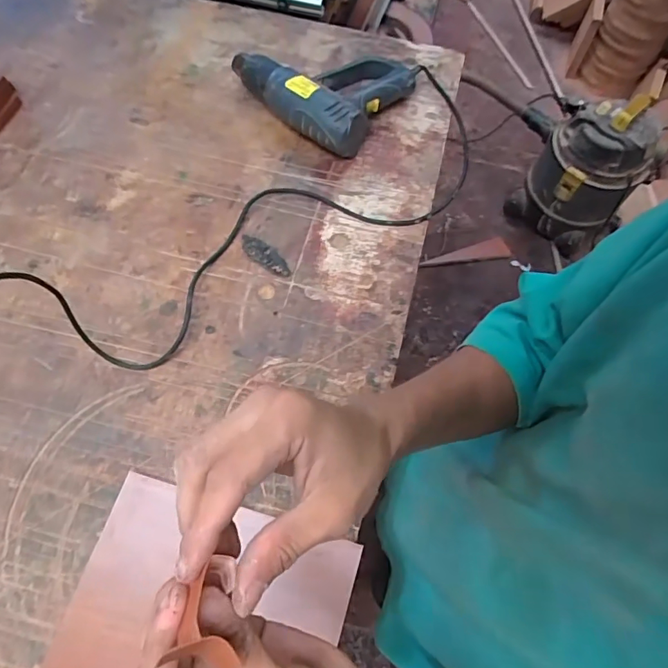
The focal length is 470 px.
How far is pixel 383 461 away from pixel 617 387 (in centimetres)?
14.3

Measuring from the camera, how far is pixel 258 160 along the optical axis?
2.494 ft

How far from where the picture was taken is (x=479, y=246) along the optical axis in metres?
1.632

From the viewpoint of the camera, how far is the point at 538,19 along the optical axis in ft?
6.113

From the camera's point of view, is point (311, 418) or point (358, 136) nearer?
point (311, 418)

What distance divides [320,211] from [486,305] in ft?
3.293

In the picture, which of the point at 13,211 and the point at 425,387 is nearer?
the point at 425,387

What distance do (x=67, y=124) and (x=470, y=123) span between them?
1454 millimetres

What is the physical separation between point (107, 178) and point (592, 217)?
1.333 m

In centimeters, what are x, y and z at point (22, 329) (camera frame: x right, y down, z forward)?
(-42.4, -0.7, 64.7)

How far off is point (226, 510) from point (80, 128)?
30.37 inches

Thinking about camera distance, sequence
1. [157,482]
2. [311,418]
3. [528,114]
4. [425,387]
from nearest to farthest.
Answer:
1. [311,418]
2. [425,387]
3. [157,482]
4. [528,114]

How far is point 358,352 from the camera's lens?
25.55 inches

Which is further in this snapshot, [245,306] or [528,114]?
[528,114]

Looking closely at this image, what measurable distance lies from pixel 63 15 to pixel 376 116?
2.005ft

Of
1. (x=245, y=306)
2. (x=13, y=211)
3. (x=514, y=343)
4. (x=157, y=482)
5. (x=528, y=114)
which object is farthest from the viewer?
(x=528, y=114)

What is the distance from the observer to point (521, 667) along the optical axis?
0.301m

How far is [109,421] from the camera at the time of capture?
0.604 meters

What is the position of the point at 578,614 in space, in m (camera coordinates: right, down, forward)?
(0.129, 0.148, 0.250)

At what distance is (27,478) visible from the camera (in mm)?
579

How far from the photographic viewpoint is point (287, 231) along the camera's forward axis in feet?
2.343

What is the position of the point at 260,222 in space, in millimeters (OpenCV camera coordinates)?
(-111, -168, 715)

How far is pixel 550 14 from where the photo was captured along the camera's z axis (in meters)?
1.829
